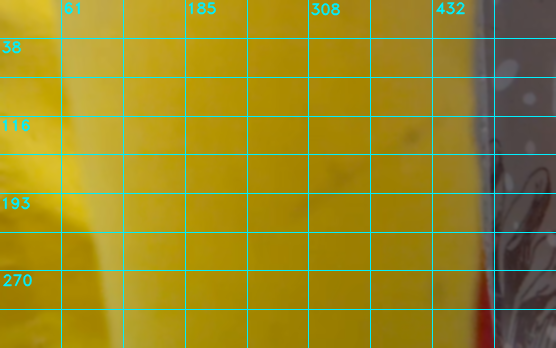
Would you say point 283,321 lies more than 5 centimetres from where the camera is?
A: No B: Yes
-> B
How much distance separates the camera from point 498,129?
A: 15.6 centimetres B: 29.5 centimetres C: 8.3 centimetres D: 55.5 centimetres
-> B
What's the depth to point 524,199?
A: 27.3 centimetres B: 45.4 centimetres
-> A
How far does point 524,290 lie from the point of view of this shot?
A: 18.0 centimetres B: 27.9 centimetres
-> B
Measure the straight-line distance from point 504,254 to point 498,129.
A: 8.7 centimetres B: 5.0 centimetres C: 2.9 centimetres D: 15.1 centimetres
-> A
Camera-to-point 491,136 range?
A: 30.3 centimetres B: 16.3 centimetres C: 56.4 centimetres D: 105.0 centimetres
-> A
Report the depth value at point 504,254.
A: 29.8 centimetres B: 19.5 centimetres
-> A
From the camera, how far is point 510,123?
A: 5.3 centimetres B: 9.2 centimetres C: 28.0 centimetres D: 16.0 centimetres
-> C
